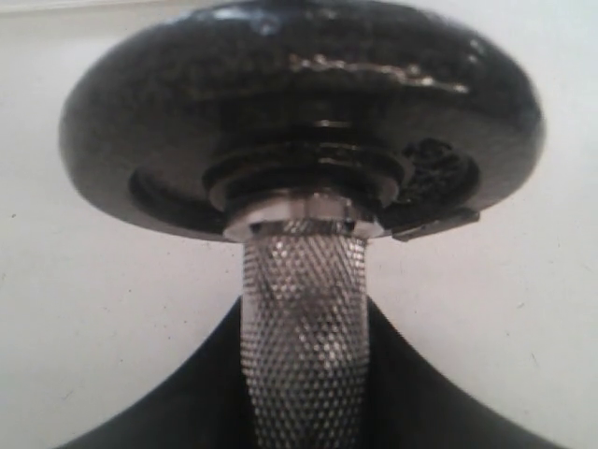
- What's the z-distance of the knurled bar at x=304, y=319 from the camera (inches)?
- About 3.2 inches.
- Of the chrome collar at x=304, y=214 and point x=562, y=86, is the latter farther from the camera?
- Yes.
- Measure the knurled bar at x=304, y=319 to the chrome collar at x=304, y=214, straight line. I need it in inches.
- About 0.7 inches.
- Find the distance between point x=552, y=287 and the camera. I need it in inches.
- About 7.8 inches.
